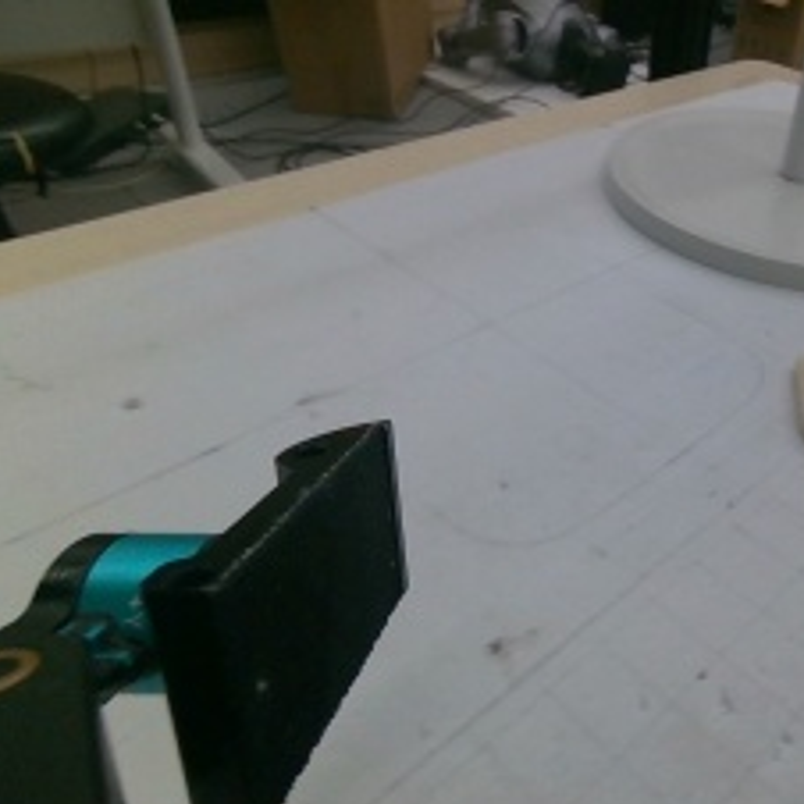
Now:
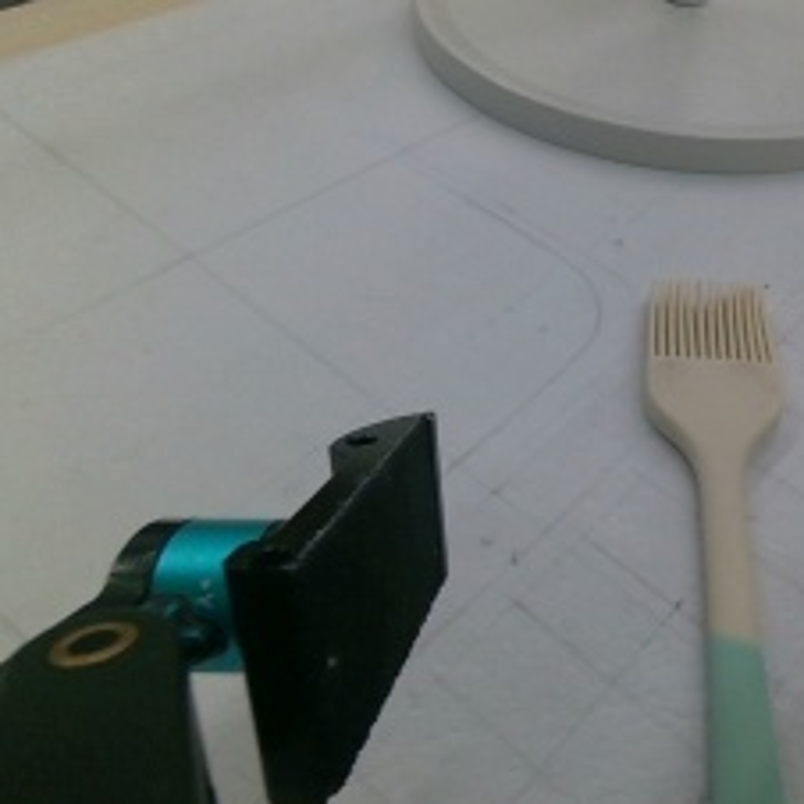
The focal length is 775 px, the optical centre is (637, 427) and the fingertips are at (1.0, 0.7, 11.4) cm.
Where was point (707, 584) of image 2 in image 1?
out of view
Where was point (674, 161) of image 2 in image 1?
[799, 281]
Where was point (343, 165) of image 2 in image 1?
[576, 274]
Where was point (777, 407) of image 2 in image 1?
out of view
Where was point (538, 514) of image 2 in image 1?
[742, 481]
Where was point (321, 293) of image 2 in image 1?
[580, 351]
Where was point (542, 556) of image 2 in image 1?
[747, 505]
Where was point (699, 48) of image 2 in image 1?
out of view
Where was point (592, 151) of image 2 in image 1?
[741, 272]
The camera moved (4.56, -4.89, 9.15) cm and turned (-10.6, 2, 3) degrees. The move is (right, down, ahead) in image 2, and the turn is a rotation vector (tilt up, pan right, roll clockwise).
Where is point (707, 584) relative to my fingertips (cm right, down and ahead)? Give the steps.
In image 1: out of view, so can't triangulate
Depth by eye ≈ 15.2 cm
Right of the camera = (x - centre x) * depth / focal length = (707 - 637) * 15.2 / 775 = 1.4 cm
Down from the camera = (y - centre y) * depth / focal length = (584 - 427) * 15.2 / 775 = 3.1 cm
From the fingertips = (right, down, depth) - fingertips = (1.4, 3.1, 15.2) - (1.0, 0.7, 11.4) = (0.4, 2.4, 3.8) cm
Would closing now pinch that exact spot? no
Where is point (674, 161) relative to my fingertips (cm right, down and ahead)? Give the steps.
In image 1: (799, 281)
Lens distortion: small
Without the rotation = (799, 281) rotated by (10.6, -2, -3) degrees = (767, 119)
Parallax in x = 767 - 674 = 93 px
Pixels from centre = 767 - 637 = 130 px
Depth = (focal length * move right - pixels from centre * move ahead) / parallax = (775 * 4.56 - 130 * 9.15) / 93 = (3534 - 1189.5) / 93 = 2344.5 / 93 = 25.2 cm
Right of the camera = (x - centre x) * depth / focal length = (674 - 637) * 25.2 / 775 = 1.2 cm
Down from the camera = (y - centre y) * depth / focal length = (161 - 427) * 25.2 / 775 = -8.6 cm
From the fingertips = (right, down, depth) - fingertips = (1.2, -8.6, 25.2) - (1.0, 0.7, 11.4) = (0.2, -9.3, 13.8) cm
Would closing now pinch that exact spot? no
